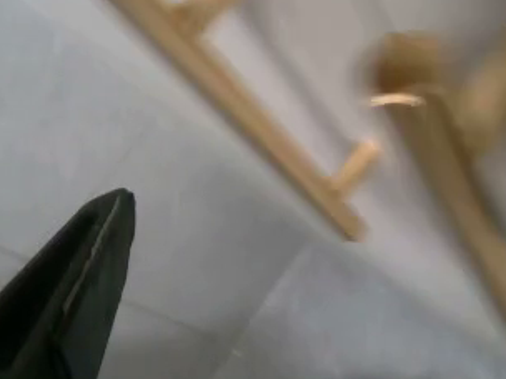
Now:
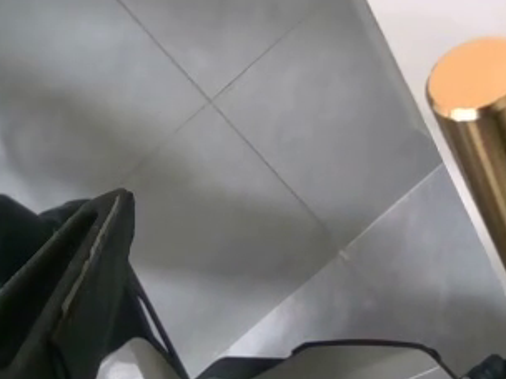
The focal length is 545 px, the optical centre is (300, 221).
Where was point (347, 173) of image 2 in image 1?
[215, 280]
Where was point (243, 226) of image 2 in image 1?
[121, 364]
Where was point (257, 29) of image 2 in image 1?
[73, 183]
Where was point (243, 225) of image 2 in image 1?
[121, 363]
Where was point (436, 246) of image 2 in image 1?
[321, 329]
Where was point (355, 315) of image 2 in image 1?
out of view
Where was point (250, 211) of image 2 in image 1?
[124, 348]
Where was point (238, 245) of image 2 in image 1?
out of view
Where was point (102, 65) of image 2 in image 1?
out of view
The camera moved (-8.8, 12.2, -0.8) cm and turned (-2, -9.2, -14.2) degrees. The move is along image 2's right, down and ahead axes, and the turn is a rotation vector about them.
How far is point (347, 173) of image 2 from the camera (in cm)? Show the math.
Match in image 1: (215, 280)
Lens distortion: small
Without the rotation = (215, 280) rotated by (2, 9.2, 14.2) degrees = (293, 249)
Disparity in y = 249 - 173 = 76 px
Pixels from centre = 249 - 221 = 28 px
Depth = (focal length · move down - pixels from centre · move ahead) / disparity = (545 · 12.2 - 28 · (-0.8)) / 76 = (6649 - (-22.4)) / 76 = 6671.4 / 76 = 87.8 cm
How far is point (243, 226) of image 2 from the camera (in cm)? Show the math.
Match in image 1: (121, 364)
Lens distortion: small
Without the rotation = (121, 364) rotated by (2, 9.2, 14.2) degrees = (189, 303)
Disparity in y = 303 - 226 = 77 px
Pixels from centre = 303 - 221 = 82 px
Depth = (focal length · move down - pixels from centre · move ahead) / disparity = (545 · 12.2 - 82 · (-0.8)) / 77 = (6649 - (-65.6)) / 77 = 6714.6 / 77 = 87.2 cm
